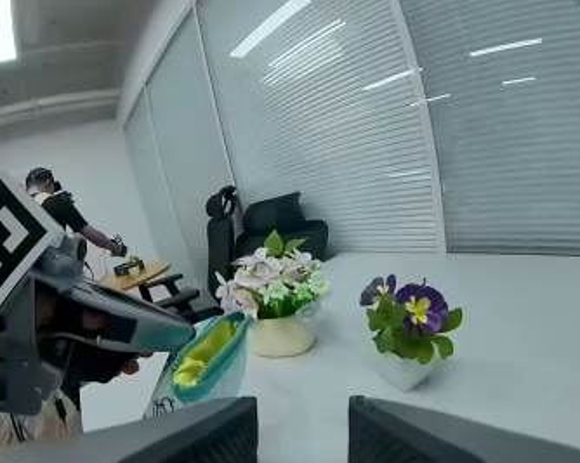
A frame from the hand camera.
distance camera to the surface at (75,106) (metres):
2.52
measured depth of the surface at (330,208) (metres):
1.09
lens-to-surface at (346,404) distance (metres):
0.30
far object the surface at (242,42) vs the surface at (193,66):
surface at (193,66)
camera-to-surface at (523,146) distance (metres):
0.57
